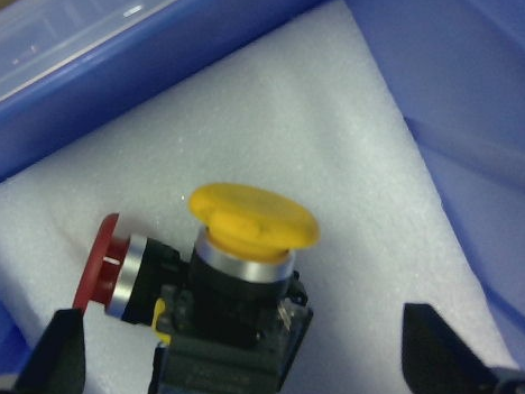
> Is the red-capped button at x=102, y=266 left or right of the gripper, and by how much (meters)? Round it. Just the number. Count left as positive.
+0.04
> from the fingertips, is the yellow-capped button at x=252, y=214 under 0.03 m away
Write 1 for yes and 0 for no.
0
